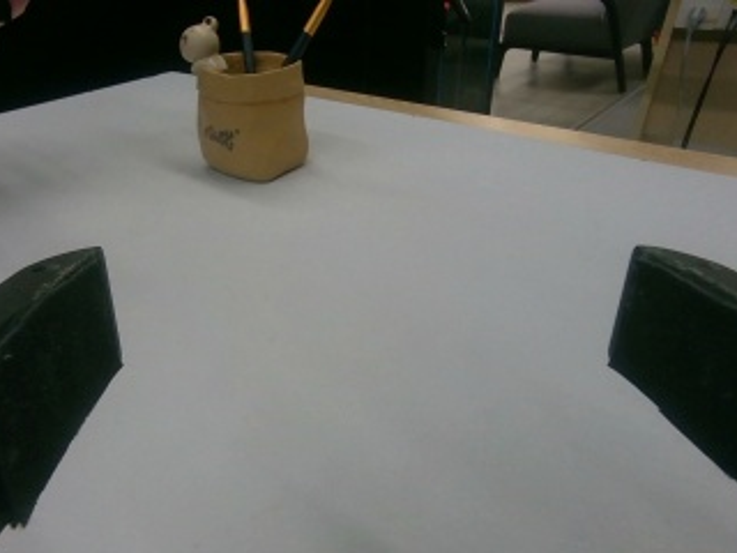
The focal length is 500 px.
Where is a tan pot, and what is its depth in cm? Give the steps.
Position in the image: (252, 134)
Edge pixels: (253, 74), (253, 178)
Apparent size = 178 - 74 = 104 px
Actual size ≈ 7.1 cm
Distance from the camera = focal length × actual size / apparent size = 500 × 7.1 / 104 = 34.1 cm
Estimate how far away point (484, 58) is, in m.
2.04
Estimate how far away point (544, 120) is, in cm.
263.0
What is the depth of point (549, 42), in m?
3.06
